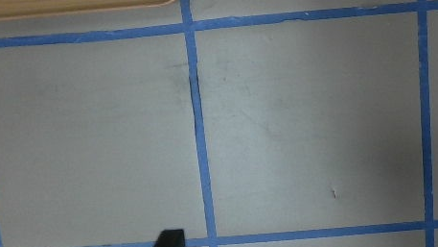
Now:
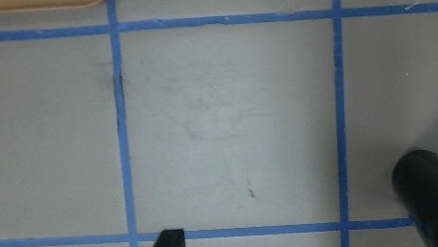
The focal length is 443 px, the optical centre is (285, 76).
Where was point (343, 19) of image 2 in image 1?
[428, 12]
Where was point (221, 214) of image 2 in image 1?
[302, 216]
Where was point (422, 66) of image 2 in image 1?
out of view
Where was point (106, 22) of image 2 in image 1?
[181, 21]
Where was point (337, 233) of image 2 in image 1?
[422, 232]
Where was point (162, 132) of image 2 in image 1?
[240, 133]
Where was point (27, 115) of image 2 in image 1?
[99, 120]
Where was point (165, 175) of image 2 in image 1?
[243, 177]
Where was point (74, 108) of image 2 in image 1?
[148, 111]
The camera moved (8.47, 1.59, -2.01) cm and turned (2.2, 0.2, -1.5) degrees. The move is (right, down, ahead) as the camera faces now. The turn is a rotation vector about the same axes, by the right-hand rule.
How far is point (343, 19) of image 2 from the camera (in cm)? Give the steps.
Match in image 1: (428, 12)
Lens distortion: small
Without the rotation = (428, 12) rotated by (-2.2, -0.2, 1.5) degrees = (427, 33)
Parallax in x = 427 - 343 = 84 px
Pixels from centre = 427 - 285 = 142 px
Depth = (focal length × move right - pixels from centre × move ahead) / parallax = (443 × 8.47 - 142 × (-2.01)) / 84 = (3752.21 - (-285.42)) / 84 = 4037.63 / 84 = 48.1 cm
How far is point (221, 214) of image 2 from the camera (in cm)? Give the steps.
Match in image 1: (302, 216)
Lens distortion: small
Without the rotation = (302, 216) rotated by (-2.2, -0.2, 1.5) degrees = (297, 235)
Parallax in x = 297 - 221 = 76 px
Pixels from centre = 297 - 285 = 12 px
Depth = (focal length × move right - pixels from centre × move ahead) / parallax = (443 × 8.47 - 12 × (-2.01)) / 76 = (3752.21 - (-24.12)) / 76 = 3776.33 / 76 = 49.7 cm
